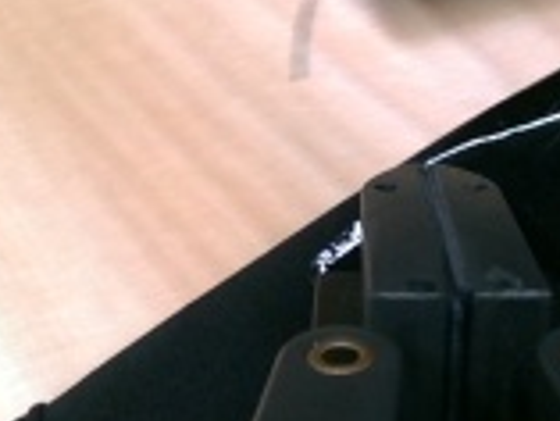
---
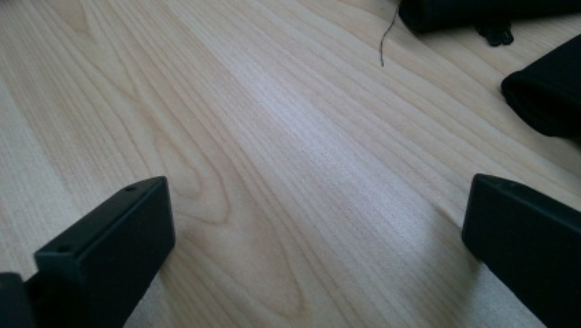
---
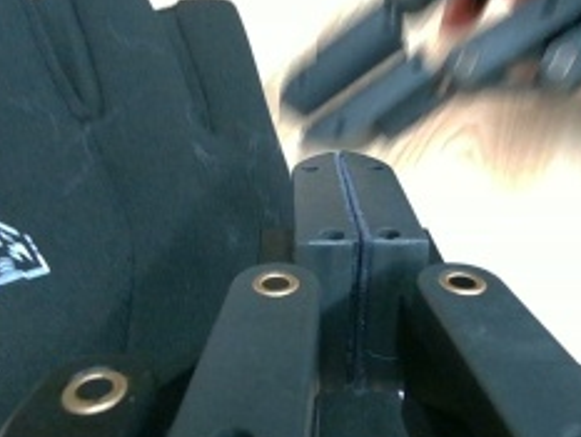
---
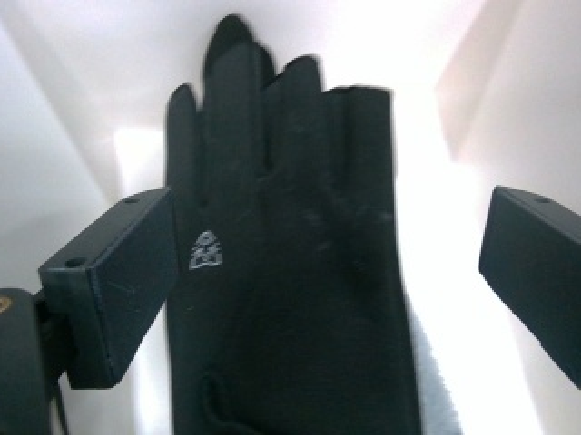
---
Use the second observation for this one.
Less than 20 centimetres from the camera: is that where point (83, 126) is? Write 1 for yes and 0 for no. 1
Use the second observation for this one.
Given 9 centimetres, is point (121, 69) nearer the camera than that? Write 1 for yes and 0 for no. 0
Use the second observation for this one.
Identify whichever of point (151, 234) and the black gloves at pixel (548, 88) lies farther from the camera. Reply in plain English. The black gloves at pixel (548, 88) is more distant.
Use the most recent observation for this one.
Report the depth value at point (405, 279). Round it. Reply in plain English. Depth: 23 centimetres.
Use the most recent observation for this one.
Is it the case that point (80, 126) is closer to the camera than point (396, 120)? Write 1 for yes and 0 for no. 1
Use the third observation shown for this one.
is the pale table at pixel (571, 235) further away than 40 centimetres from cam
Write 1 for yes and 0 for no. 0
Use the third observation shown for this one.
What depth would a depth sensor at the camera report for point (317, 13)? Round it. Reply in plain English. I'd estimate 21 centimetres.
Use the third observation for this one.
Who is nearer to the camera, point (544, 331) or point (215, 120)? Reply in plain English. Point (544, 331) is nearer the lens.
